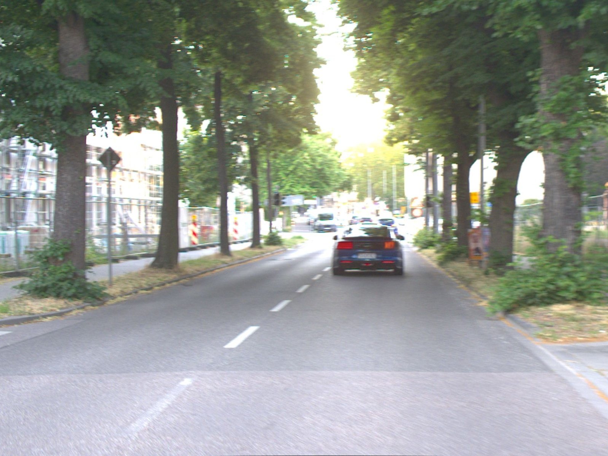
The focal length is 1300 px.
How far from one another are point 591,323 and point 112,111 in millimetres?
11106

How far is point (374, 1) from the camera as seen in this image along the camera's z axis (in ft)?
112

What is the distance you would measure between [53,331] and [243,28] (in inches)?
845

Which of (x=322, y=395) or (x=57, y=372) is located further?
(x=57, y=372)

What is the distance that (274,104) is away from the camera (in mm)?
57982

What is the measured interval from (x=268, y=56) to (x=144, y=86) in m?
13.7

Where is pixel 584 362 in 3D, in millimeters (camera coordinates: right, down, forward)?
(2839, 1355, 13153)

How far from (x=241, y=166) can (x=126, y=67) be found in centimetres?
3542

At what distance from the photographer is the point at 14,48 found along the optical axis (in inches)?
921

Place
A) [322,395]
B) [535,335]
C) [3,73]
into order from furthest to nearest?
1. [3,73]
2. [535,335]
3. [322,395]

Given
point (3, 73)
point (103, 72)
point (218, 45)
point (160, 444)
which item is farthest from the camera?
point (218, 45)

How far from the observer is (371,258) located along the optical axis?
33.5 meters

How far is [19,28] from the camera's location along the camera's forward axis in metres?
25.3

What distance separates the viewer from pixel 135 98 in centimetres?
2482

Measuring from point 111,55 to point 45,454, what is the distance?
52.7 feet

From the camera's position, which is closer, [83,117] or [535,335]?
[535,335]

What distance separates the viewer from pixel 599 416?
31.5 feet

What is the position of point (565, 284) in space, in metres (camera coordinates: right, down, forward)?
(3.65, 0.78, 18.11)

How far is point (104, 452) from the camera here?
821 centimetres

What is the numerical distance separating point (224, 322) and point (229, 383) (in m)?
7.28

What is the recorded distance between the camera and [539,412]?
976cm

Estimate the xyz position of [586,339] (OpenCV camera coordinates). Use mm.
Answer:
(3195, 1257, 14700)

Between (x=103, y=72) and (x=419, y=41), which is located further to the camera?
(x=419, y=41)
